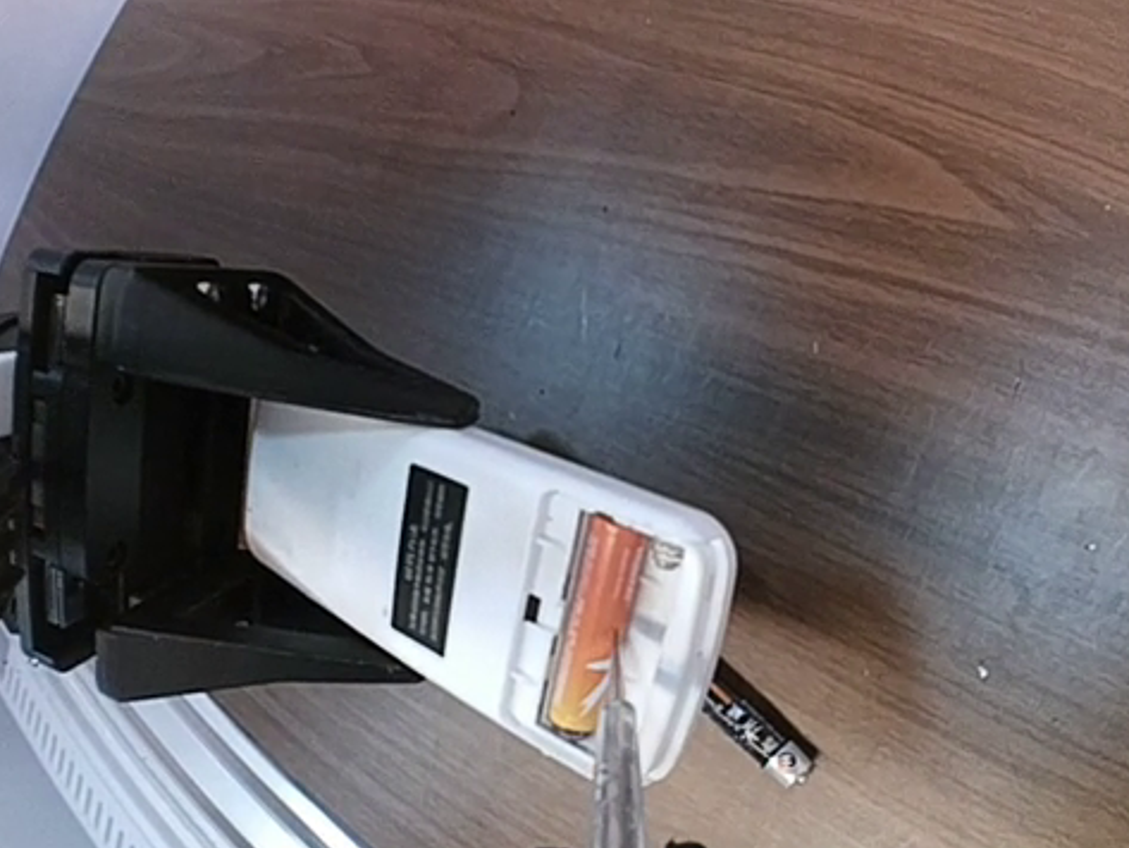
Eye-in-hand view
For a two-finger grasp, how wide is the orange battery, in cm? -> 1.1
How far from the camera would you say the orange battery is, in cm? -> 13.9
